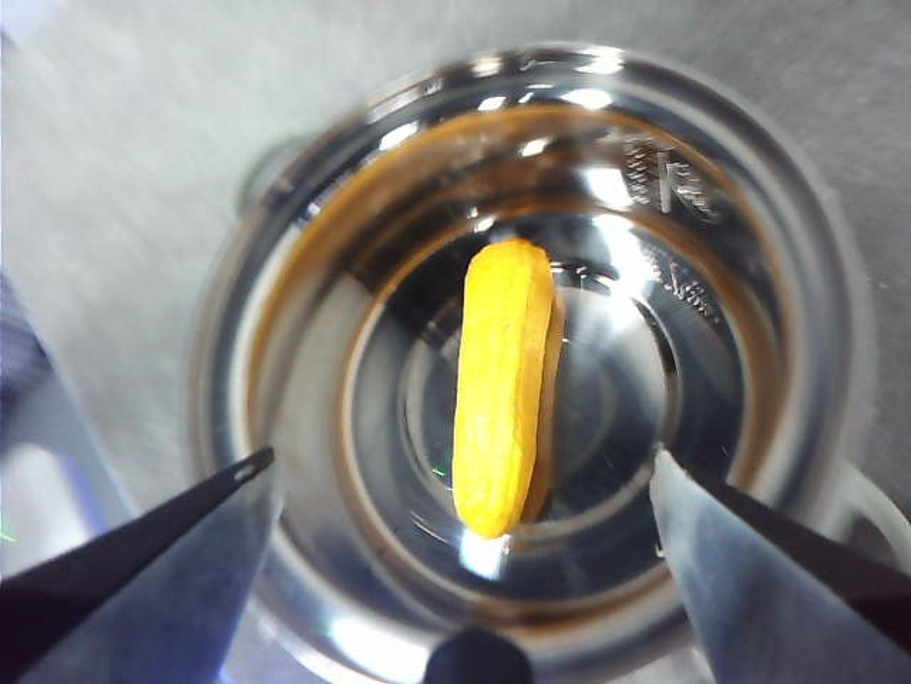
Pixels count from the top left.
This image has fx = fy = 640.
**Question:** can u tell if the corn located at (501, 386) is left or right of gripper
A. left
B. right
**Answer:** B

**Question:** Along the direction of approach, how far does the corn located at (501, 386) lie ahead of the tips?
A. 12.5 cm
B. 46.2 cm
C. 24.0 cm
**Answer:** A

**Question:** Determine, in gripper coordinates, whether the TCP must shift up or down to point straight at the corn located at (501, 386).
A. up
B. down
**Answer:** B

